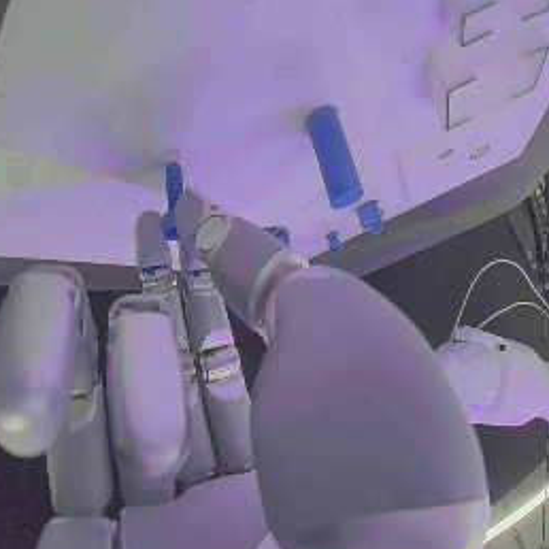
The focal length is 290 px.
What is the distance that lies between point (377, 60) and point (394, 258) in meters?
0.65

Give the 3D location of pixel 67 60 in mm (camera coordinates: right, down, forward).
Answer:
(-72, -62, 75)

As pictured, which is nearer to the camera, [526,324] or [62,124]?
[62,124]

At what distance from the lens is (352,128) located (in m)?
0.17

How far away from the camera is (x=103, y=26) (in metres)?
0.07

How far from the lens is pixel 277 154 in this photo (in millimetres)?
174

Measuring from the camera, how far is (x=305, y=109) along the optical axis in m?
0.14

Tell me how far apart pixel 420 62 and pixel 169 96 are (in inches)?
4.99

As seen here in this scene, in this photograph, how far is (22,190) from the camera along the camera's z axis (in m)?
0.11

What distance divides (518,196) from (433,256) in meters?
0.26

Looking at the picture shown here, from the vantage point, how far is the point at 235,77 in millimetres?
114

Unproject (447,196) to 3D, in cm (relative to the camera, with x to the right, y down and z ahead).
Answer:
(24.0, -8.9, 35.3)

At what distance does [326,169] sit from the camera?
12.5cm

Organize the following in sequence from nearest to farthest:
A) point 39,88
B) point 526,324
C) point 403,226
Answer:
1. point 39,88
2. point 403,226
3. point 526,324

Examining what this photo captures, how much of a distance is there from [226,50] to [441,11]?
0.321 feet

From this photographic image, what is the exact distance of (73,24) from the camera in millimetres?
66

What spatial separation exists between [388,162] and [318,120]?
0.11 meters

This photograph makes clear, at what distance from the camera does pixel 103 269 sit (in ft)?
0.77

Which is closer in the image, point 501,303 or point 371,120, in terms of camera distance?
point 371,120

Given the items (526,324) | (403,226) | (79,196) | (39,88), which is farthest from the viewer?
(526,324)

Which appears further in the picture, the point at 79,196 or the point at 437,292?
the point at 437,292

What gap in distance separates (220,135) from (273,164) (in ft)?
0.16

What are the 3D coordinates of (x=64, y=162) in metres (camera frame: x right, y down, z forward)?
(-0.102, -0.046, 0.115)
